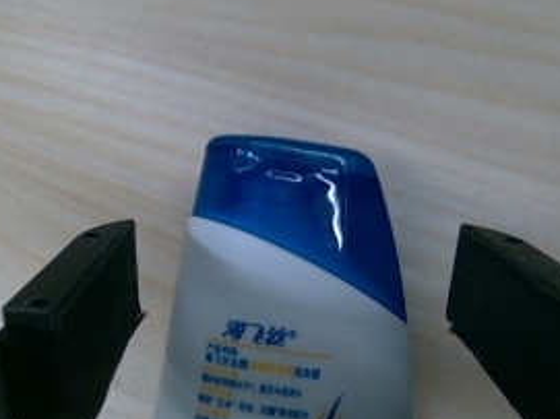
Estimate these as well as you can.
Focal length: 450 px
What depth would a depth sensor at the camera report for the point at column 156, row 389?
A) 12 cm
B) 18 cm
A) 12 cm
What depth would a depth sensor at the camera report for the blue cap seen at column 300, row 207?
A) 10 cm
B) 18 cm
C) 5 cm
A) 10 cm
What depth would a depth sensor at the camera report for the point at column 391, row 34?
A) 4 cm
B) 9 cm
C) 14 cm
D) 6 cm
C) 14 cm
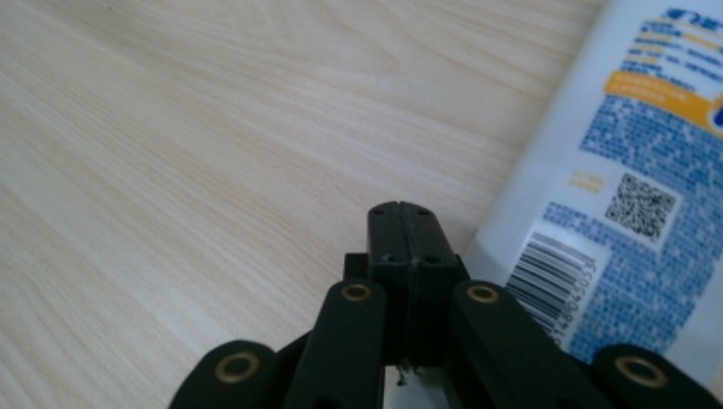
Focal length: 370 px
What depth would a depth sensor at the camera report for the point at column 58, row 333?
A) 25 cm
B) 14 cm
B) 14 cm
What depth would a depth sensor at the camera report for the point at column 82, row 217?
A) 5 cm
B) 16 cm
C) 9 cm
B) 16 cm
What depth would a depth sensor at the camera report for the point at column 319, row 77?
A) 5 cm
B) 9 cm
C) 16 cm
D) 3 cm
C) 16 cm
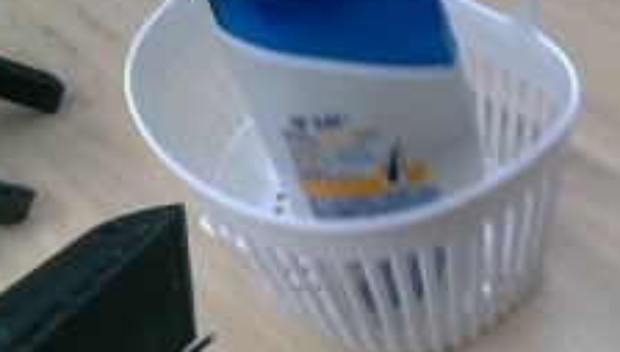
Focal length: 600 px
What depth would a depth sensor at the camera report for the bottle seen at column 344, row 73?
A) 13 cm
B) 7 cm
C) 26 cm
D) 4 cm
A) 13 cm
What depth would a depth sensor at the camera report for the basket seen at column 388, row 264?
A) 12 cm
B) 18 cm
C) 9 cm
B) 18 cm
What depth would a depth sensor at the camera report for the point at column 78, row 78?
A) 70 cm
B) 40 cm
B) 40 cm
